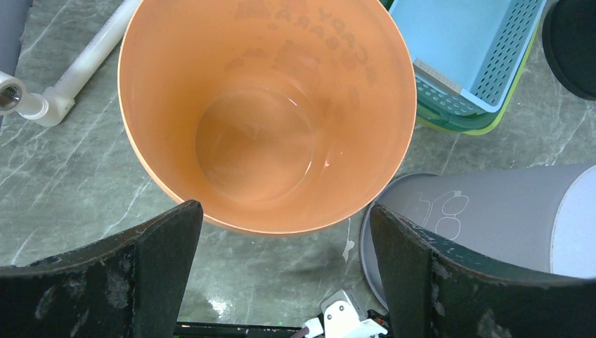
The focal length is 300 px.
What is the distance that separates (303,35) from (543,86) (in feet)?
1.851

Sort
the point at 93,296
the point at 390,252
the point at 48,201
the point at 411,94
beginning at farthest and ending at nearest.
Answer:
the point at 48,201, the point at 411,94, the point at 390,252, the point at 93,296

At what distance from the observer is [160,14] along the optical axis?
0.240m

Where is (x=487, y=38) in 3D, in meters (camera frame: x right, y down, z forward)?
(0.340, -0.236, 0.535)

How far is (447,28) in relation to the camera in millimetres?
525

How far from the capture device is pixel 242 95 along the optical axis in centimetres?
45.6

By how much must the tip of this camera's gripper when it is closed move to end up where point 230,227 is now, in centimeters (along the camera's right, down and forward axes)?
(-4.0, 2.2, 6.3)

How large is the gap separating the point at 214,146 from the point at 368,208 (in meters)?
0.263

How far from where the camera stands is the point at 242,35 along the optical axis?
353mm

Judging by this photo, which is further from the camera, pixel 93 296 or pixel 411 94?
pixel 411 94

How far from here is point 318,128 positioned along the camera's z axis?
1.464 feet

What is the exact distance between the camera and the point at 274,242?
1.513 feet

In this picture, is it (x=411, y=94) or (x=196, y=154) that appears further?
(x=196, y=154)

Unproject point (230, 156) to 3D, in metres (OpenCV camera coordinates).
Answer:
(-0.099, -0.021, 0.447)

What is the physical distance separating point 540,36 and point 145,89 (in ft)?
2.527

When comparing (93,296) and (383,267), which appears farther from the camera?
(383,267)

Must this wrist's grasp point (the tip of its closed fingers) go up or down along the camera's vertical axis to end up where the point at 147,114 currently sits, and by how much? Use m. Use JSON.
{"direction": "up", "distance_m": 0.065}

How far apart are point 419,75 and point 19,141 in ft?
1.827

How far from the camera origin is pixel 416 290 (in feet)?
0.297

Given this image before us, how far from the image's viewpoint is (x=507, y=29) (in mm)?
515

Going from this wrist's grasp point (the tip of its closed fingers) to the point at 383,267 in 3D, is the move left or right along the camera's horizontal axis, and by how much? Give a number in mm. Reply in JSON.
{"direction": "right", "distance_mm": 42}

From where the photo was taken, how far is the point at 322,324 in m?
0.360

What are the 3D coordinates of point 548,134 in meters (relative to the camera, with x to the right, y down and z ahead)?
(0.506, -0.072, 0.603)

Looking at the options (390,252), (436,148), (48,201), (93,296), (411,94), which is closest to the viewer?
(93,296)

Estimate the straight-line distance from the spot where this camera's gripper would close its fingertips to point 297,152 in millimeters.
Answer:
324

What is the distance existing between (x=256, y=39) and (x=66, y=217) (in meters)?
0.346

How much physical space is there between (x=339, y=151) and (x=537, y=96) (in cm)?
50.6
